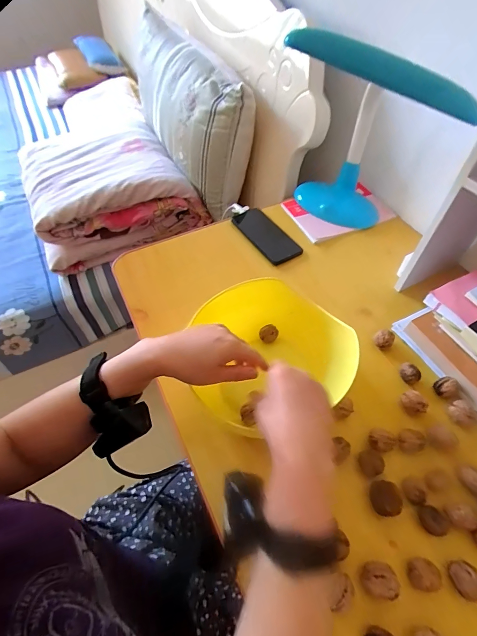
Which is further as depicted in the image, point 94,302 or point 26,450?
point 94,302

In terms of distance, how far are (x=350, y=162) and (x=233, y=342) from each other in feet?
1.731

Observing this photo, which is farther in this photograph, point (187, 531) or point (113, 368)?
point (187, 531)

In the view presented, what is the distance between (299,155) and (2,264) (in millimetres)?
900

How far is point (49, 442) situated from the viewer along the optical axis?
0.351 m

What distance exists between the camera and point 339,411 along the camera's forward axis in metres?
0.448

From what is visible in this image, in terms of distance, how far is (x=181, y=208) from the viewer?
3.035 feet

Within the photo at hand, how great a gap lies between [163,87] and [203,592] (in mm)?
1093

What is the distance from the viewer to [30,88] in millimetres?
1723

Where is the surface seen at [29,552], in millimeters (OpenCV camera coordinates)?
(-148, 166, 236)

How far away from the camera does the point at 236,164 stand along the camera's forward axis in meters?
0.845

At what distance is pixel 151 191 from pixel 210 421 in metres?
0.626

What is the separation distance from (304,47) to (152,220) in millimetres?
616

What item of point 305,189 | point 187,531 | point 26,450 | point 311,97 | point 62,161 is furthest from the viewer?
point 62,161

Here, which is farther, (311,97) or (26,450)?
(311,97)

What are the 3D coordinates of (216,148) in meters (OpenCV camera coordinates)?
(-0.052, -0.407, 0.801)

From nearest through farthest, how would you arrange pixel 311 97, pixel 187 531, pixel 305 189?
pixel 187 531 → pixel 311 97 → pixel 305 189

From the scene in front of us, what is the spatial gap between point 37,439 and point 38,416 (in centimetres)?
2.3

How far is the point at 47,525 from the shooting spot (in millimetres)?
263

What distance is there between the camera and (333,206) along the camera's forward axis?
28.09 inches

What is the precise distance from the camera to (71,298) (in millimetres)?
952

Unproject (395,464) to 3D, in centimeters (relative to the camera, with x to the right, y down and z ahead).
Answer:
(20.6, 19.2, 43.8)

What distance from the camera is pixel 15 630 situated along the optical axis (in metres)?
0.197
